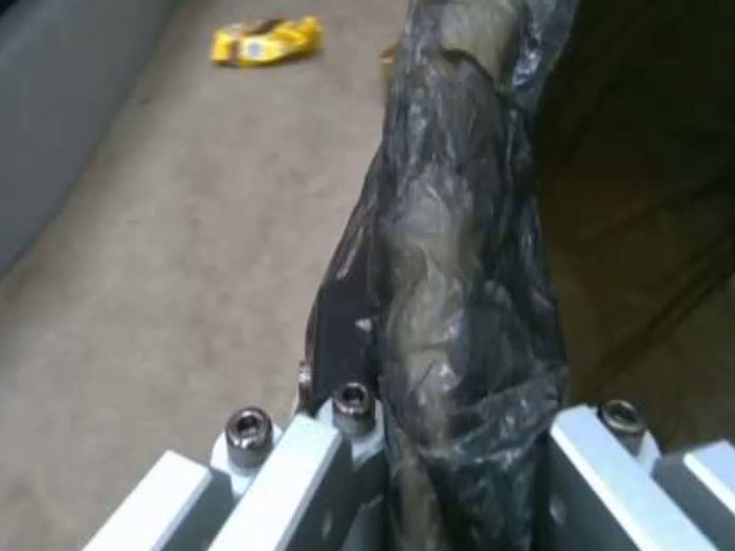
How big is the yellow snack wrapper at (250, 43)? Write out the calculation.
Actual span: about 19.1 cm
Edge pixels: (211, 49), (321, 35)
Apparent span = sqrt((321 - 211)^2 + (49 - 35)^2) = 111 px
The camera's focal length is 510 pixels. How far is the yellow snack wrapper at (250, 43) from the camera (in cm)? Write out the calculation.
Distance = focal length * actual span / apparent span = 510 * 19.1 / 111 = 87.8 cm
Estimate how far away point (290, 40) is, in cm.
86.8
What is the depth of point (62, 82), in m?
0.662
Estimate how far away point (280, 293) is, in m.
0.598
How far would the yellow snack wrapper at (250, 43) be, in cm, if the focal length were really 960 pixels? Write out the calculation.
Distance = focal length * actual span / apparent span = 960 * 19.1 / 111 = 165.2 cm
